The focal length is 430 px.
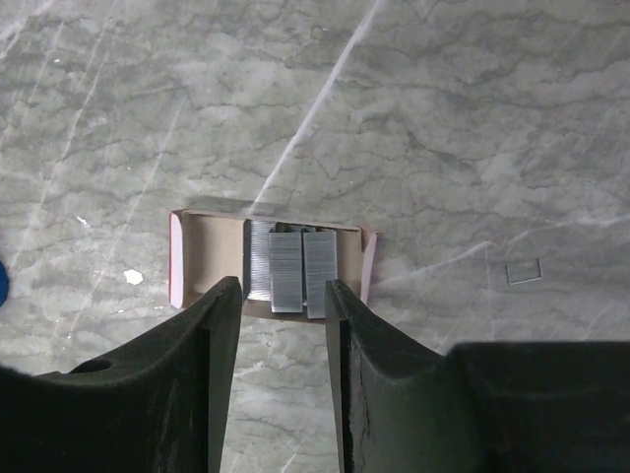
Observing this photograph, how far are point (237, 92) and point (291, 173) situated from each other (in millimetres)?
36

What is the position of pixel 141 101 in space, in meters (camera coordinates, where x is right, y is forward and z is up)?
(-0.065, 0.157, 0.051)

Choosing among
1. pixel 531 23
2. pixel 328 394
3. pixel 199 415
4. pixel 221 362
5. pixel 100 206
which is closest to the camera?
pixel 199 415

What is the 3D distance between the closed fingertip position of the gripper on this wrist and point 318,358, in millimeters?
51

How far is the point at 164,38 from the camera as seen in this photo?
0.151m

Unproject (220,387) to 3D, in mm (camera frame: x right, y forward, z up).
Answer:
(-24, 108, -38)

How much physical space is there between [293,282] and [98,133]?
9.5 cm

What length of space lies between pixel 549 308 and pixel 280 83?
0.452 ft

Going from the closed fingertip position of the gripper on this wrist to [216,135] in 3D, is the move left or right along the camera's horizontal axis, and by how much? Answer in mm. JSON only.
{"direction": "left", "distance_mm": 26}

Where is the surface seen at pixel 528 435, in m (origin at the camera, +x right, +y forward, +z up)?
(0.015, 0.031, -0.014)

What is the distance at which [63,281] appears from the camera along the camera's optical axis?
0.588ft

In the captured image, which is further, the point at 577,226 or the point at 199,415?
the point at 577,226

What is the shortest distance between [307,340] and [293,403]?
1.28 inches

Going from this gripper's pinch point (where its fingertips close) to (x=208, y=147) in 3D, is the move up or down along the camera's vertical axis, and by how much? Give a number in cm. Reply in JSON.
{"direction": "up", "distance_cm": 5.2}

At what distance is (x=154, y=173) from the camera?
6.48 inches

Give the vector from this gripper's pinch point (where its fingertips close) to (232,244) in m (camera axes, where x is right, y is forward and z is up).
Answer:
(-0.022, 0.022, 0.015)

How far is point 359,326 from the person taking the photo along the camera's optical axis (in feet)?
0.314

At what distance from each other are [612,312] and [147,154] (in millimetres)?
195

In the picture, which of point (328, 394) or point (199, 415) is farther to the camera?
point (328, 394)

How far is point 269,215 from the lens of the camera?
16.8 cm

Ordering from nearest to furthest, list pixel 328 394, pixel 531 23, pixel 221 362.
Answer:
pixel 221 362, pixel 531 23, pixel 328 394

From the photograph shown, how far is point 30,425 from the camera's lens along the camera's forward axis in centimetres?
3.8

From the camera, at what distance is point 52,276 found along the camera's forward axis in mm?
179

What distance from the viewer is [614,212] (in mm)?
162

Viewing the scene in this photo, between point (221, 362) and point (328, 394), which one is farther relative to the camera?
point (328, 394)

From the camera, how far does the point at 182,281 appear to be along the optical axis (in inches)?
6.53

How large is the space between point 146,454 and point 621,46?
0.595 ft
